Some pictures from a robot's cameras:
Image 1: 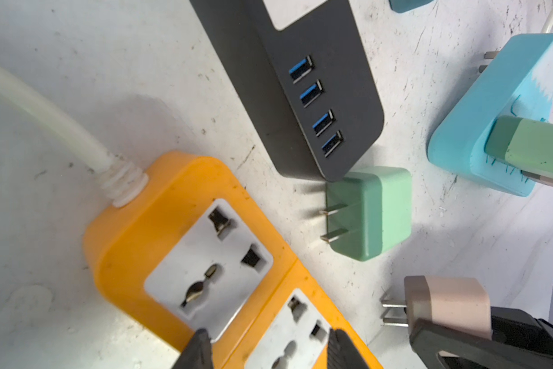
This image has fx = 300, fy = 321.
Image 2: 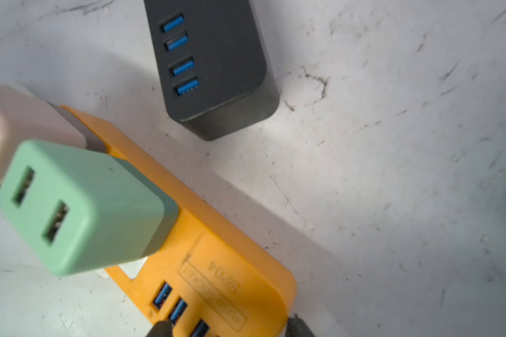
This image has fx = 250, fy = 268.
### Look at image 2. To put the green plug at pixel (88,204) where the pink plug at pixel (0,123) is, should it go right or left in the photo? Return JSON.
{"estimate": "left"}

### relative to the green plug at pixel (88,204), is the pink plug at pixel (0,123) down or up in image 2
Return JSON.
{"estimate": "up"}

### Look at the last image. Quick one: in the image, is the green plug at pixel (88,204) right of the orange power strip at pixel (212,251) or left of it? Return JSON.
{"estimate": "left"}

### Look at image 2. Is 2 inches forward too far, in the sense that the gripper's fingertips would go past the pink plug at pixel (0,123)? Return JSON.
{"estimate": true}

